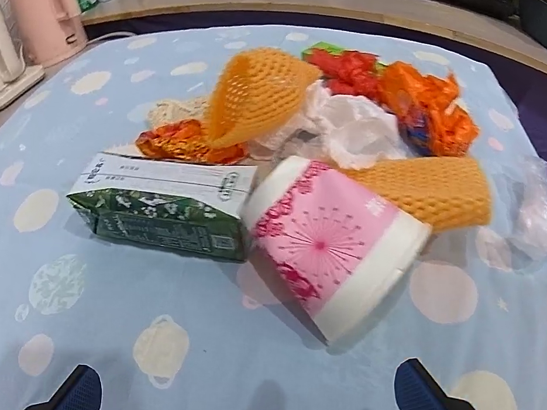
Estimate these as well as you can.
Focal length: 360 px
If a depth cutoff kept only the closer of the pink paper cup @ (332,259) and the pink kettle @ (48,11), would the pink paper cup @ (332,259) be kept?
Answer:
Yes
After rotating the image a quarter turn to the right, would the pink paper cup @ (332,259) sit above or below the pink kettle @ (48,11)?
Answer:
Below
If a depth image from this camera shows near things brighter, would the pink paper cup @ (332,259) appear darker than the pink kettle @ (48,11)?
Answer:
No
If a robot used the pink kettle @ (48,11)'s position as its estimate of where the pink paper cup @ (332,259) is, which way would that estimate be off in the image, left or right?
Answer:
Left
